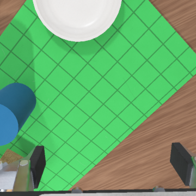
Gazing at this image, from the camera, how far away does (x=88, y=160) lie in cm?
28.6

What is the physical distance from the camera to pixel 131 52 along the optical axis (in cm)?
23.9

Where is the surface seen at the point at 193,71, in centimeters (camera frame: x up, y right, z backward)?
(3.4, 12.3, -25.3)

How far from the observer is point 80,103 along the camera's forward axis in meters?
0.26

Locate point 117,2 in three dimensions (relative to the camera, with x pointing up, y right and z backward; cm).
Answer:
(10.2, 2.1, -20.5)

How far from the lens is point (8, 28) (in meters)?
0.22

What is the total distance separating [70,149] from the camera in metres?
0.28

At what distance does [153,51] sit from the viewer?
0.24m

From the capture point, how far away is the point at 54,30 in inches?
8.23

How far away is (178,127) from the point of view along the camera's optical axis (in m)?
0.28

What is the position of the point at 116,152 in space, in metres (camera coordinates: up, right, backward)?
(-0.081, 0.028, -0.288)

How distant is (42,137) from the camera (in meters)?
0.27
